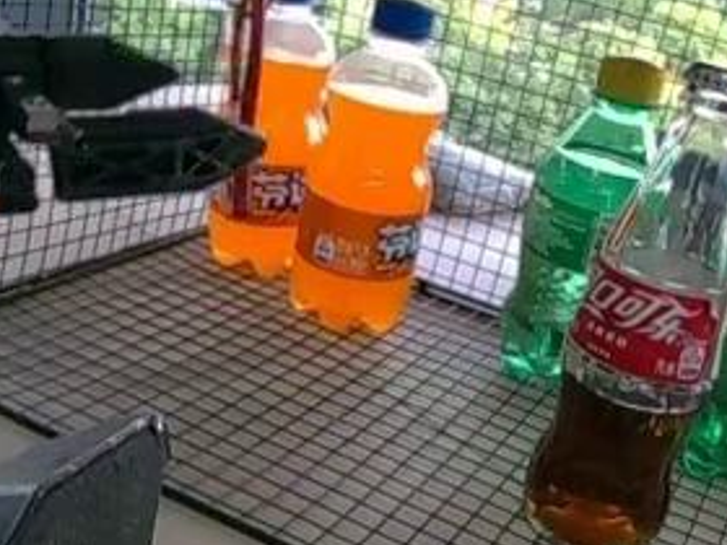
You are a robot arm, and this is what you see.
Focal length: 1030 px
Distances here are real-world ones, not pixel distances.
**Question:** The spot at (266, 266) and the spot at (333, 154): distance? Reply in plain English.
**Answer:** Roughly 9.5 cm.

**Question:** The spot at (616, 302) and the spot at (112, 494): distance? Reply in plain English.
**Answer:** Roughly 27.6 cm.

**Question:** The spot at (234, 68) and the spot at (419, 53): distance? Reply in plain English.
**Answer:** Roughly 9.6 cm.

**Question:** Which is closer to the camera if you compare the spot at (323, 107) and the spot at (112, 494)? Reply in plain English.
**Answer:** The spot at (112, 494) is nearer.

**Question:** Give me the range from the camera to the spot at (419, 53). Reply in plain English.
**Answer:** Maybe 47.3 cm.

**Question:** Please identify which of the spot at (234, 68) and the spot at (616, 302) is nearest the camera. Reply in plain English.
**Answer:** The spot at (616, 302) sits closer.

**Question:** What is the distance between the camera and the spot at (333, 154)? Reply in plain English.
**Answer:** It's roughly 47.2 cm from the lens.

